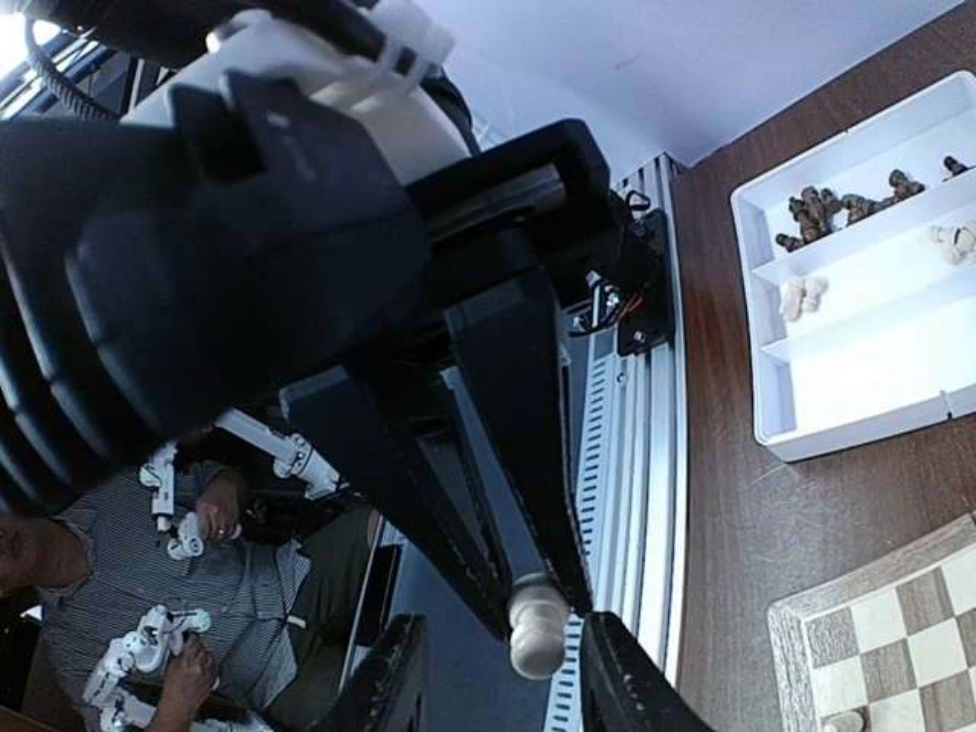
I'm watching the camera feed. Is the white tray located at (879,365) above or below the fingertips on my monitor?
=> Above.
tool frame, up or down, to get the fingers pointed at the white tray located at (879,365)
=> Down.
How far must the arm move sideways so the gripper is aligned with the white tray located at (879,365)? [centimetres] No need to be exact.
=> Right: 27 cm.
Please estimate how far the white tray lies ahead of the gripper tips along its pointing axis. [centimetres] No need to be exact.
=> 21 cm.
